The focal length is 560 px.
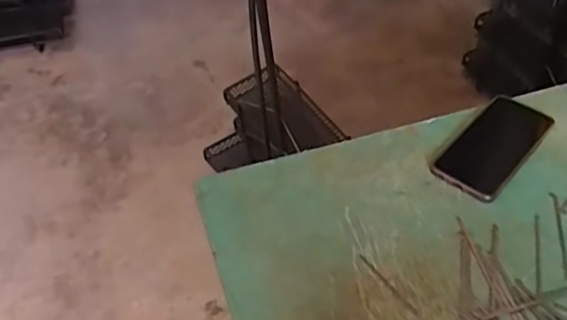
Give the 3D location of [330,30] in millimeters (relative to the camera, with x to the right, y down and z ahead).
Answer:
(163, -443, 1932)

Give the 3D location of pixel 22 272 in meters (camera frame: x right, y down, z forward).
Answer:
(-0.609, 0.261, 1.309)

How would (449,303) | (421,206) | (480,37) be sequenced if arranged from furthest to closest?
1. (480,37)
2. (421,206)
3. (449,303)

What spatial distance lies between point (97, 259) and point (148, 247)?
12.0 centimetres

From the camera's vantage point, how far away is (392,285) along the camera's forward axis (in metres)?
0.530

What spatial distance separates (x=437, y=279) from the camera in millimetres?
532

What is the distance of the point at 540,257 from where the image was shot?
550mm

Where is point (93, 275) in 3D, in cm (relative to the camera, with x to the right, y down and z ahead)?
(-44.2, 26.8, 131.0)

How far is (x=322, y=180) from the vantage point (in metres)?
0.621

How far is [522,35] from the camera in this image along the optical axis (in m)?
1.476

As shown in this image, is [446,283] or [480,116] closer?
[446,283]

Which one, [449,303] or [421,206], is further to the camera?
[421,206]

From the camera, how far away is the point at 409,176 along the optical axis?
0.626 metres

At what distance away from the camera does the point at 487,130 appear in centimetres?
67.2

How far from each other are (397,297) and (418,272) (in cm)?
3.4

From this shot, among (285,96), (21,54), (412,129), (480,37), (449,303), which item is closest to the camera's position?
(449,303)

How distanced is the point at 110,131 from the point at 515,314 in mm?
1343

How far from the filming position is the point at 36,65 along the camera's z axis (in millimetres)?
1881

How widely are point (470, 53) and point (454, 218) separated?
1248mm

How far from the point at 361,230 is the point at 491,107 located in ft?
0.830

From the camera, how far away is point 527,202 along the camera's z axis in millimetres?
601

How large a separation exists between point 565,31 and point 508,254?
39.11 inches

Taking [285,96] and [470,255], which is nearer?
[470,255]
